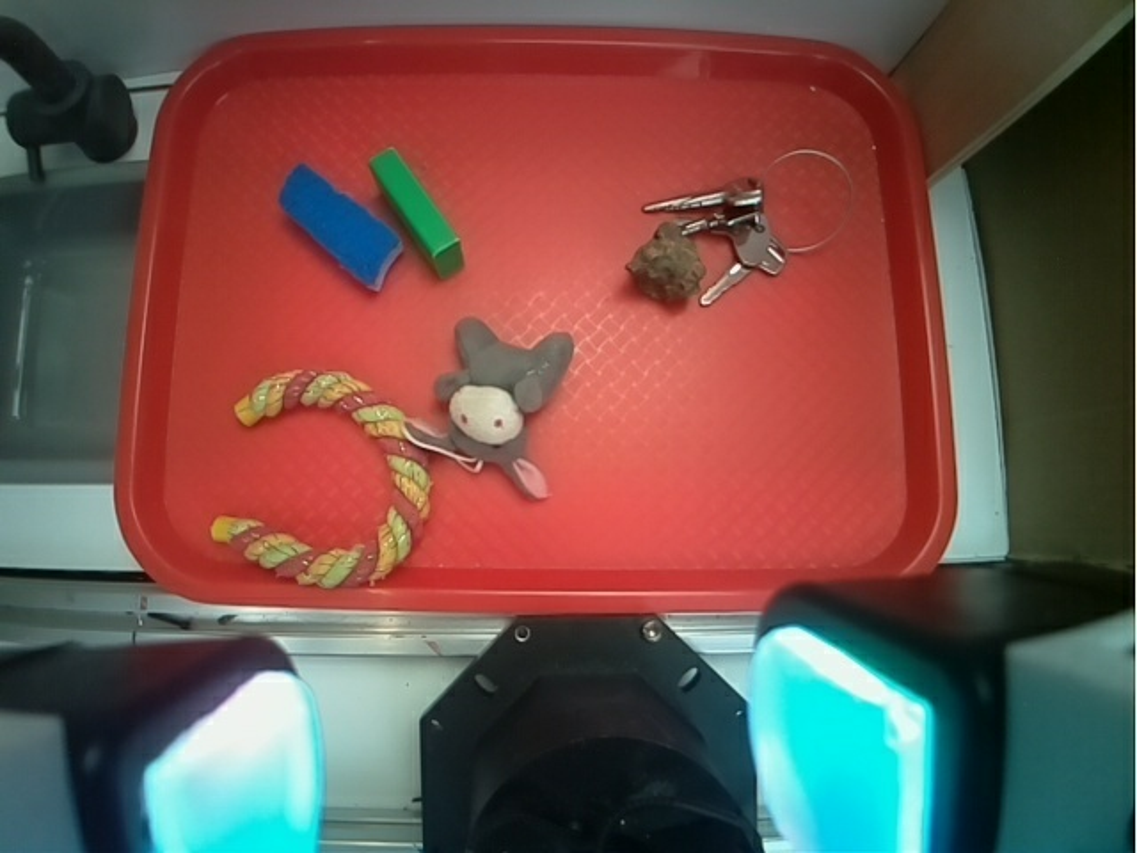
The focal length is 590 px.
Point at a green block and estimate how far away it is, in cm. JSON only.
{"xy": [414, 210], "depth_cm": 28.3}
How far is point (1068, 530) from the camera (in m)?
0.268
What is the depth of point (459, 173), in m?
0.308
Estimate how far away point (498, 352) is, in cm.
27.7
